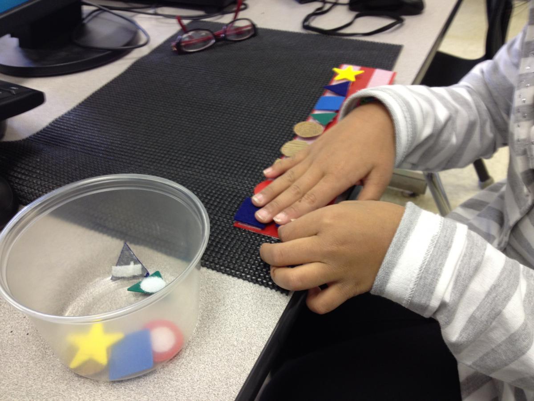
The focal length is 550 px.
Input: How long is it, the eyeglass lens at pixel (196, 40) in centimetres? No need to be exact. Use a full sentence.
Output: At full length, the eyeglass lens at pixel (196, 40) measures close to 4 cm.
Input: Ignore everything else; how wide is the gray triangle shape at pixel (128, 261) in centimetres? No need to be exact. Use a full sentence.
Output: The estimated width of the gray triangle shape at pixel (128, 261) is 3 cm.
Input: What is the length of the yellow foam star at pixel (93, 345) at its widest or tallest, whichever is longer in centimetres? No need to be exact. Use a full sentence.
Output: The span of the yellow foam star at pixel (93, 345) along its longest direction is 4 cm.
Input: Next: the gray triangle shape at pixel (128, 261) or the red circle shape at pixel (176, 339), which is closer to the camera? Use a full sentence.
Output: Between the gray triangle shape at pixel (128, 261) and the red circle shape at pixel (176, 339), the one more in the foreground is the red circle shape.
